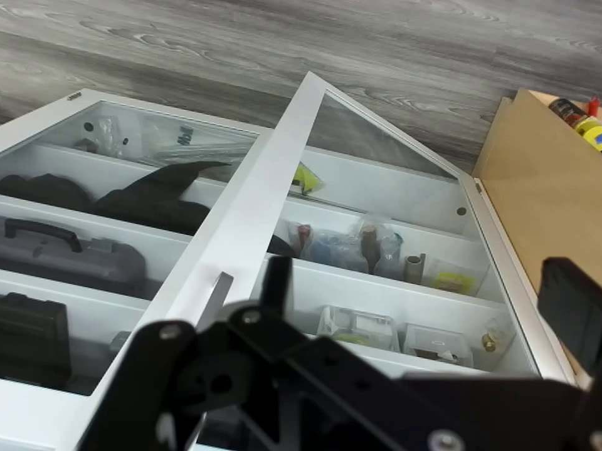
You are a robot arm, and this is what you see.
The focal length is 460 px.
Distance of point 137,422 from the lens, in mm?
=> 83 mm
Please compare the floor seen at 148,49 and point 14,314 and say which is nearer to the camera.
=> point 14,314
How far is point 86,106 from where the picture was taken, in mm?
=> 1382 mm
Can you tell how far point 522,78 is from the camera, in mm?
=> 1387 mm
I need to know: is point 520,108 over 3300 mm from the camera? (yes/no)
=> no
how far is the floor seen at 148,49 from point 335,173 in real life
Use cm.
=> 72.3 cm
